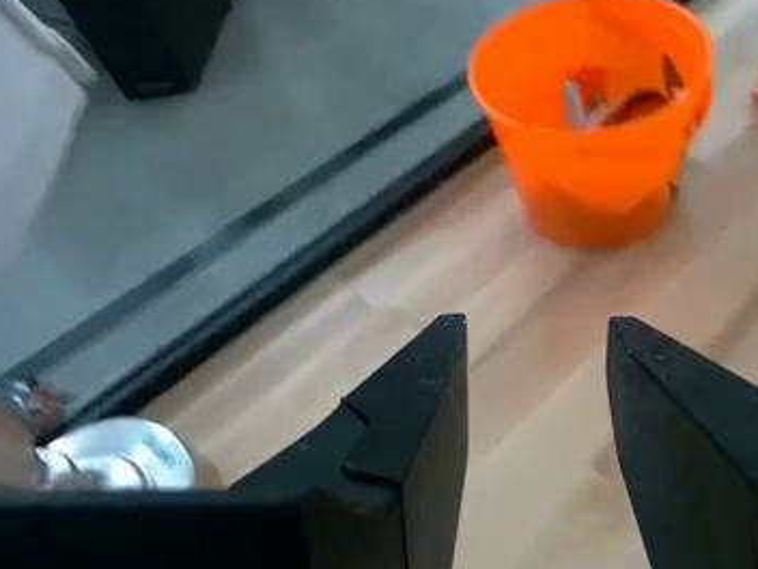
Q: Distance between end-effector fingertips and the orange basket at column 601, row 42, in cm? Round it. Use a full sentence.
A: From the fingertips, the distance to the orange basket comes to 41 centimeters.
